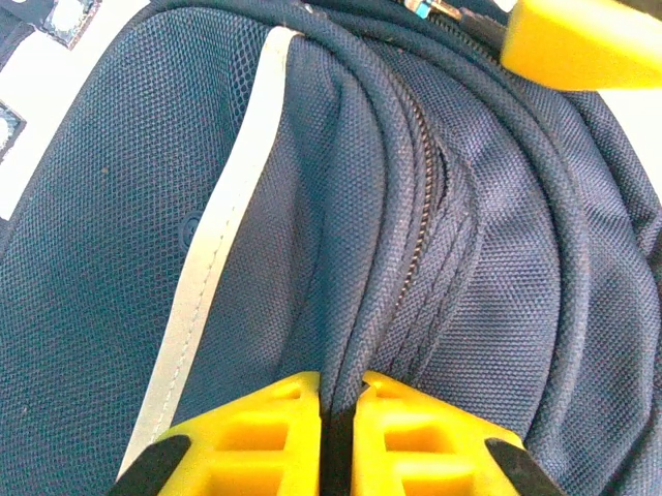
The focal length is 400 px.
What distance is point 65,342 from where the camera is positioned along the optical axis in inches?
4.30

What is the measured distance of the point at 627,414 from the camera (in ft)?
0.309

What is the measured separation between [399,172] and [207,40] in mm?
63

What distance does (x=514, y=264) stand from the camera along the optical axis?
0.091 metres

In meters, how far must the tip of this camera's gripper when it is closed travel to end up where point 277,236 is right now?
0.040

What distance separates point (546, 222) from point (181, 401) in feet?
0.334

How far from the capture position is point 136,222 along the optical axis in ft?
0.347

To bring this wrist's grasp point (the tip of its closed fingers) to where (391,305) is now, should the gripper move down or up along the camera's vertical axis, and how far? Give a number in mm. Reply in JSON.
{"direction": "up", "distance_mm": 23}

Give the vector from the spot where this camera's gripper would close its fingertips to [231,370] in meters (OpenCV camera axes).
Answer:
(-0.027, -0.003, 0.010)

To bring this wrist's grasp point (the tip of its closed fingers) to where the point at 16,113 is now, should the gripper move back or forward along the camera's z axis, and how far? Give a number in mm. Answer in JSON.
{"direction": "forward", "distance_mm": 78}

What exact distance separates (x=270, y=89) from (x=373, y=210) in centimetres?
4.3

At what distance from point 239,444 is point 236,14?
9.7 cm

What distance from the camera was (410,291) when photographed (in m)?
0.084

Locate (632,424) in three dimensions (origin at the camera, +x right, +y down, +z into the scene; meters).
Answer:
(0.071, 0.041, 0.093)

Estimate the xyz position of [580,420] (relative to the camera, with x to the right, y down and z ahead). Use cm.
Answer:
(6.1, 4.2, 9.8)

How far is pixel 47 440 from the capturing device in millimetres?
107

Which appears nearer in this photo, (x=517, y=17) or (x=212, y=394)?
(x=517, y=17)

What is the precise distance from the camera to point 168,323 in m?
0.103

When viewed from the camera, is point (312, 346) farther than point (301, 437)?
Yes

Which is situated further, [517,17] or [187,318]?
[187,318]

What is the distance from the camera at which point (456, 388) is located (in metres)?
0.090

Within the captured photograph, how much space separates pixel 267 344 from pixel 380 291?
3.8cm

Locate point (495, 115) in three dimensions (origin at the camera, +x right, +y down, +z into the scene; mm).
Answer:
(40, -32, 97)

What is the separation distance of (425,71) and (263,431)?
0.091m

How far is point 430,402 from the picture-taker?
0.074 m
